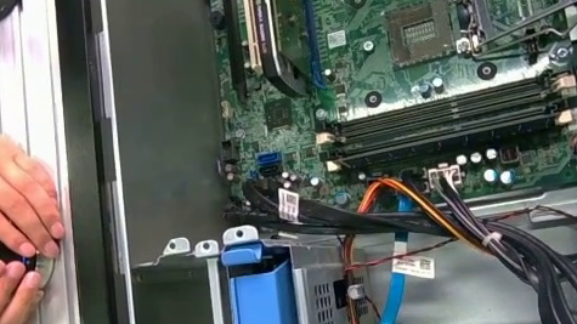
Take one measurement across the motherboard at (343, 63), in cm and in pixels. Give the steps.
Physical span: about 25.1 cm
Endpoints: (219, 71), (573, 49)
Span in the image = sqrt((573 - 219)^2 + (71 - 49)^2) = 355 px
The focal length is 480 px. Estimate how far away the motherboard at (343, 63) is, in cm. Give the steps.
Distance = focal length * physical span / span in the image = 480 * 25.1 / 355 = 33.9 cm
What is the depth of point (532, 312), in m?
0.312
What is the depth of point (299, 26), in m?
0.330
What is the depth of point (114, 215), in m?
0.230
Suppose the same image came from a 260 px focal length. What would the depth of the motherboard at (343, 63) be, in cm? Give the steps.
Distance = focal length * physical span / span in the image = 260 * 25.1 / 355 = 18.4 cm
